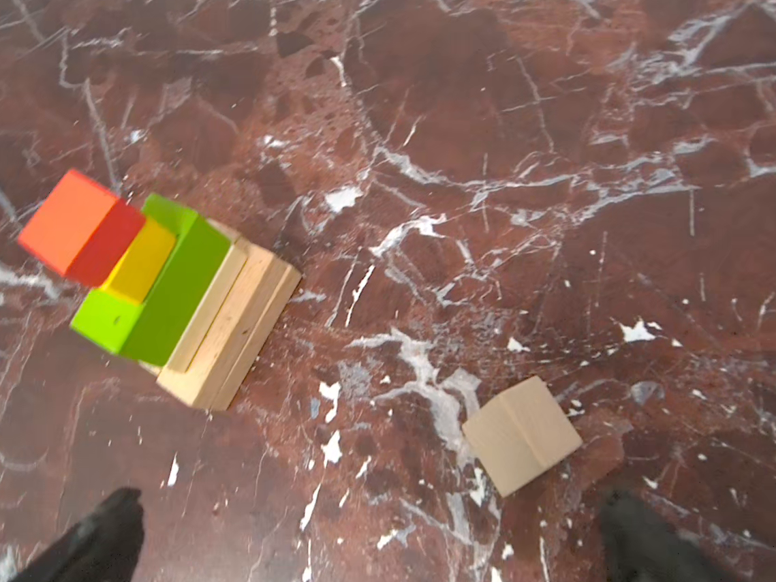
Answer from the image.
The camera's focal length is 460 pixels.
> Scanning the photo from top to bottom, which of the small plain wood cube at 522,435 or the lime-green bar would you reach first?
the lime-green bar
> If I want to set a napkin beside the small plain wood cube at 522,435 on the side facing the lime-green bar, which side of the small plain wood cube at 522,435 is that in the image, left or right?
left
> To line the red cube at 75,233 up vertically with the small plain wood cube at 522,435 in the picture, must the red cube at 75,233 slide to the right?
yes
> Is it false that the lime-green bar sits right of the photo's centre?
yes
